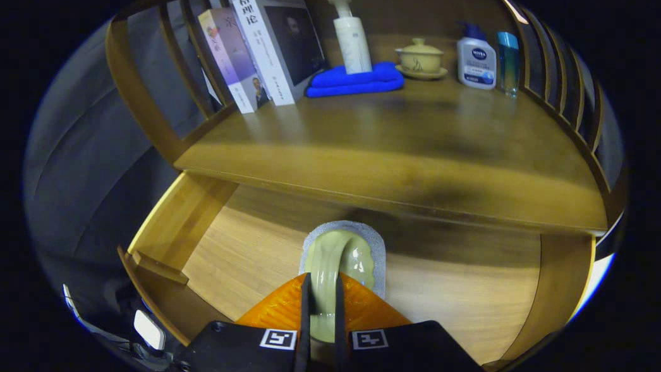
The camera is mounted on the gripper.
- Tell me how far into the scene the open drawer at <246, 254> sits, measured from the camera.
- about 0.255 meters
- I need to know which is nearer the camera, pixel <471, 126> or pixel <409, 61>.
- pixel <471, 126>
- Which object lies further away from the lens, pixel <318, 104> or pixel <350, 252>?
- pixel <318, 104>
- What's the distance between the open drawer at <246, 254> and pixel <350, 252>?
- about 0.179 meters
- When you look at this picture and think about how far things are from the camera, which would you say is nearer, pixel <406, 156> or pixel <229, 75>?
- pixel <406, 156>
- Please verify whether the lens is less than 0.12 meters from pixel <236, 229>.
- no
